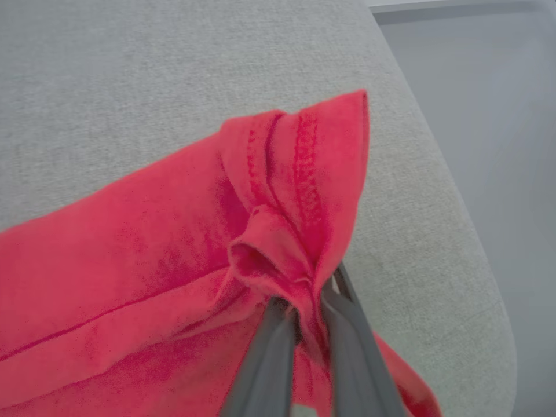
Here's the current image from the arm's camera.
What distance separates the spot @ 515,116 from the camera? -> around 24.9 in
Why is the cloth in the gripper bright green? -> The cloth isn't green; it's a pinkish red.
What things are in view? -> Red cloth, gripper fingers, grey rounded surface
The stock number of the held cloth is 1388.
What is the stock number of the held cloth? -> The held cloth's stock number is 1388.
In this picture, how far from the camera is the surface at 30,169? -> around 8.2 in
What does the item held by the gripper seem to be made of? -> Soft fabric
